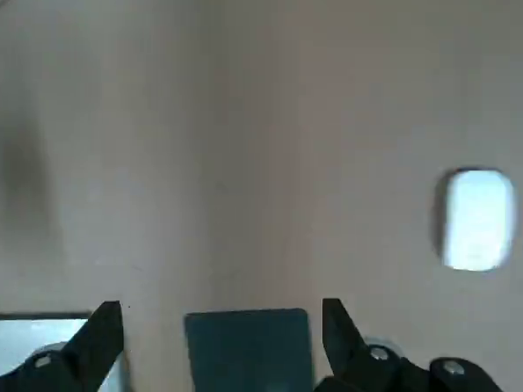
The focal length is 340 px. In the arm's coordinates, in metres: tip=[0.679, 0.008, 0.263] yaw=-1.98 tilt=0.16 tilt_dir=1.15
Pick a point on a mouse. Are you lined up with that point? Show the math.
Mouse: pixel (475, 219)
Going straight down, the gripper lands at: (272, 204)
Gap right in the picture ≈ 0.220 m
Gap up in the picture ≈ -0.009 m
Picture right, in the arm's axes = (cos(yaw), sin(yaw)) = (cos(-1.98), sin(-1.98)) = (-0.398, -0.917)
Picture up, in the arm's axes = (-sin(yaw), cos(yaw)) = (0.917, -0.398)
Move = gap right × picture right + gap up × picture up = 0.220 × (-0.398, -0.917) + (-0.009) × (0.917, -0.398) = (-0.096, -0.198) m
Target = tip + move = (0.679, 0.008) + (-0.096, -0.198) = (0.583, -0.190) m
Length of the move = √((-0.096)² + (-0.198)²) = 0.220 m
Lined up (within 0.02 m)? 0.220 ≥ 0.02, so no
